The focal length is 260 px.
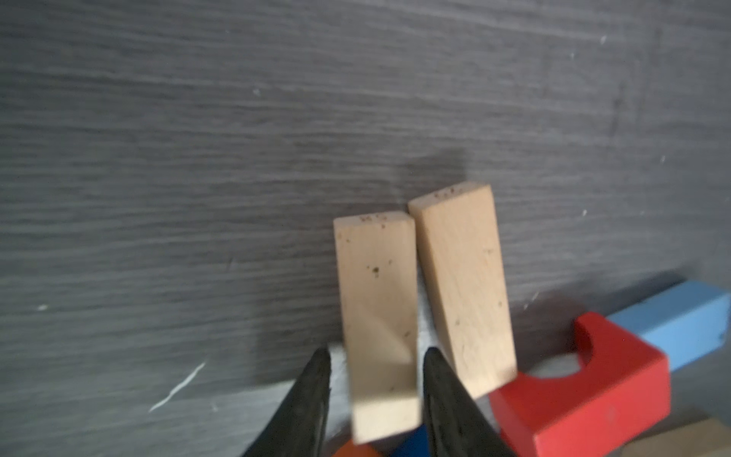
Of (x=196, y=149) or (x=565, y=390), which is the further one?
(x=565, y=390)

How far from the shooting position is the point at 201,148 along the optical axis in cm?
7.5

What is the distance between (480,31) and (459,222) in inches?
2.39

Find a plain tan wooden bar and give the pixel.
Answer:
(376, 296)

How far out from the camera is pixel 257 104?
2.99 inches

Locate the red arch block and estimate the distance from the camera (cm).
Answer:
(585, 387), 9.5 cm

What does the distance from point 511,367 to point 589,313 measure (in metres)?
0.054

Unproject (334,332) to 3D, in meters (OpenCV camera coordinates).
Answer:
(-0.015, 0.040, 0.096)

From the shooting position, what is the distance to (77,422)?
8.2 centimetres

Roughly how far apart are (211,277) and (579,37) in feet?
0.500

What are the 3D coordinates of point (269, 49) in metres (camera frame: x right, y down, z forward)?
(-0.030, -0.046, 0.074)

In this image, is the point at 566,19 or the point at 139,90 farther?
the point at 566,19

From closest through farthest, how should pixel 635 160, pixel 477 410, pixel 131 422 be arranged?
pixel 477 410 < pixel 131 422 < pixel 635 160

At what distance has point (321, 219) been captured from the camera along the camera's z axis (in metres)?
0.086

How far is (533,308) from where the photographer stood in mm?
115

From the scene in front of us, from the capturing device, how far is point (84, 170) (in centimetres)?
7.0

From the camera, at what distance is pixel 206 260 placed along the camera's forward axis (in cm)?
8.1

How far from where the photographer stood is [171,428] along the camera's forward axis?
0.089 m

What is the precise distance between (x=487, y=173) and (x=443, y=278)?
0.136 ft
